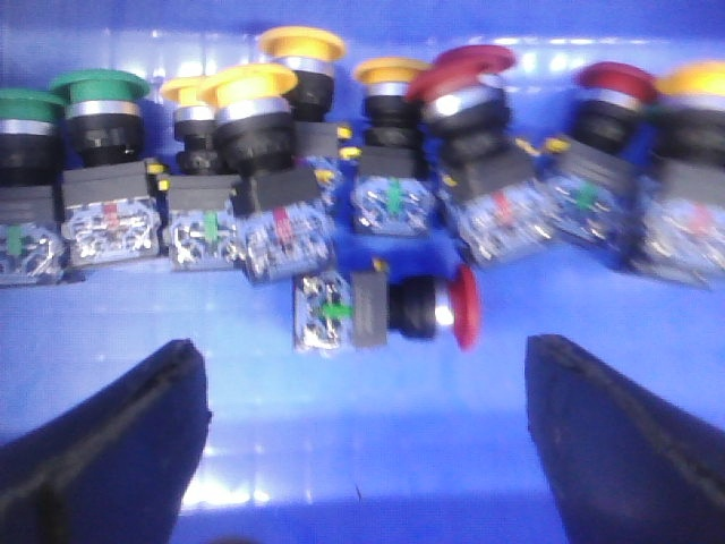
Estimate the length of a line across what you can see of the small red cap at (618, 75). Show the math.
Real size ~ 1.1 cm
Edges: (615, 90), (622, 64)
Size in the image = sqrt((622 - 615)**2 + (90 - 64)**2) = 27 px
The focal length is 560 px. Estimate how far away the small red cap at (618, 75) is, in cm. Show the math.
Depth = focal length * real size / size in the image = 560 * 1.1 / 27 = 22.8 cm
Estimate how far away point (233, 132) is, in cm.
20.7
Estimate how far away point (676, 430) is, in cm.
7.7
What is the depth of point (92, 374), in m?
0.239
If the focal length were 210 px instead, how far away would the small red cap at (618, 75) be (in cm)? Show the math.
Depth = focal length * real size / size in the image = 210 * 1.1 / 27 = 8.6 cm
